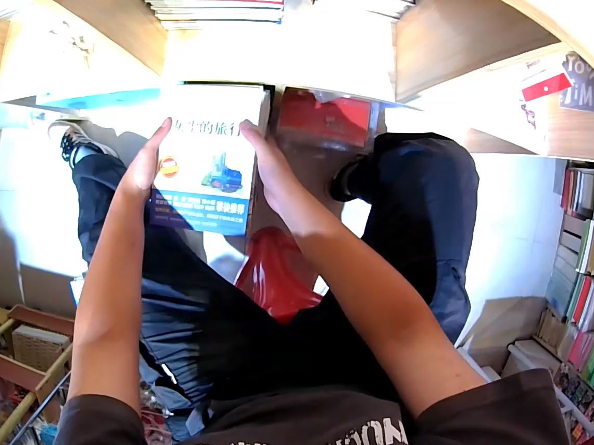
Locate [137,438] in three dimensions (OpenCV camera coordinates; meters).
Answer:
(-0.149, 0.212, 0.230)

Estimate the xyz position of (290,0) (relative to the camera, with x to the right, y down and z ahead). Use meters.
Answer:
(0.007, -0.380, 0.449)

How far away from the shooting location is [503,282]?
3.691 feet

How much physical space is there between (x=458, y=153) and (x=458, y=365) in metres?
0.321

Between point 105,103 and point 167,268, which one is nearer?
point 167,268

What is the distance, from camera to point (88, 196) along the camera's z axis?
65.6cm

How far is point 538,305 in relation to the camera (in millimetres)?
1121

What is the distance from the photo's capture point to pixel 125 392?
0.264 meters

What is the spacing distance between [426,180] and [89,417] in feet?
1.663

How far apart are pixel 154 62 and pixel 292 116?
372 mm

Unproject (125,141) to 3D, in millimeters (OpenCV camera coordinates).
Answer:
(-531, -273, 885)

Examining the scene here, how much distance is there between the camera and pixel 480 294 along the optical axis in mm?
1133

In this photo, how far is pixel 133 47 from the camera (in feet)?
1.078

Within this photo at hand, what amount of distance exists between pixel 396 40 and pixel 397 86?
0.089 meters

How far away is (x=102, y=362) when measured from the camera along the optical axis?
0.884 feet

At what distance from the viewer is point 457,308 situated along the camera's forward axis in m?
0.421

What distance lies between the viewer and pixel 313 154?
936 mm

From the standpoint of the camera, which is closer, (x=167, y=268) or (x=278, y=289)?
(x=167, y=268)

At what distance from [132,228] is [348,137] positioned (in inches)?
20.43

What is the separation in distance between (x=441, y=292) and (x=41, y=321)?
1227 mm
